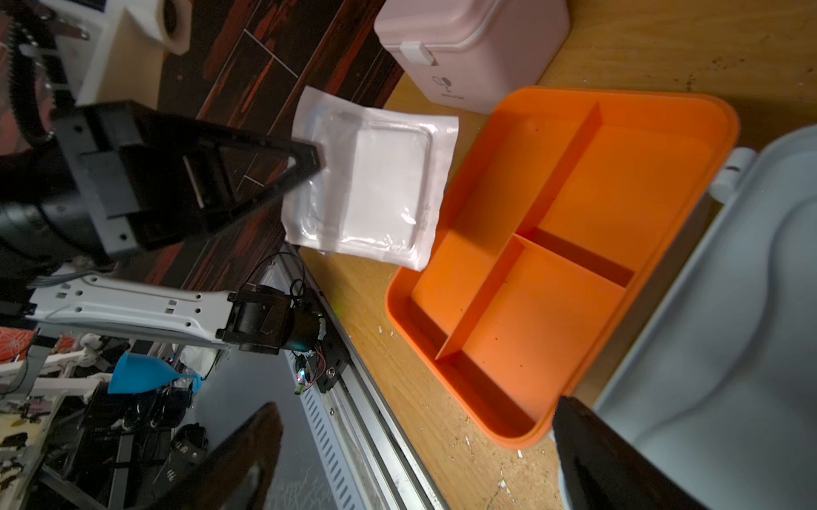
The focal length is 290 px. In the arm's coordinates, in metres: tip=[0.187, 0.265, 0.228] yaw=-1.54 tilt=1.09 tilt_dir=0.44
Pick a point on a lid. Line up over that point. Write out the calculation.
Lid: pixel (432, 22)
Where the gripper would land: (529, 416)
Gap right in the picture: about -0.027 m
Gap up in the picture: about 0.369 m
Picture right, in the arm's axes = (cos(yaw), sin(yaw)) = (cos(-1.54), sin(-1.54)) = (0.031, -1.000)
Picture up, in the arm's axes = (-sin(yaw), cos(yaw)) = (1.000, 0.031)
Move = gap right * picture right + gap up * picture up = -0.027 * (0.031, -1.000) + 0.369 * (1.000, 0.031) = (0.368, 0.038) m
New position = tip + move = (0.187, 0.265) + (0.368, 0.038) = (0.555, 0.303) m
Distance to move = sqrt(0.368^2 + 0.038^2) = 0.370 m
Already lined up (within 0.02 m)? 0.370 >= 0.02, so no
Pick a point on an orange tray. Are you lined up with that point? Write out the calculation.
Orange tray: pixel (588, 171)
Where the gripper would land: (529, 416)
Gap right in the picture: about 0.069 m
Gap up in the picture: about 0.148 m
Picture right, in the arm's axes = (cos(yaw), sin(yaw)) = (cos(-1.54), sin(-1.54)) = (0.031, -1.000)
Picture up, in the arm's axes = (-sin(yaw), cos(yaw)) = (1.000, 0.031)
Move = gap right * picture right + gap up * picture up = 0.069 * (0.031, -1.000) + 0.148 * (1.000, 0.031) = (0.150, -0.064) m
New position = tip + move = (0.187, 0.265) + (0.150, -0.064) = (0.337, 0.201) m
Distance to move = sqrt(0.150^2 + (-0.064)^2) = 0.163 m
Lined up (within 0.02 m)? 0.163 >= 0.02, so no
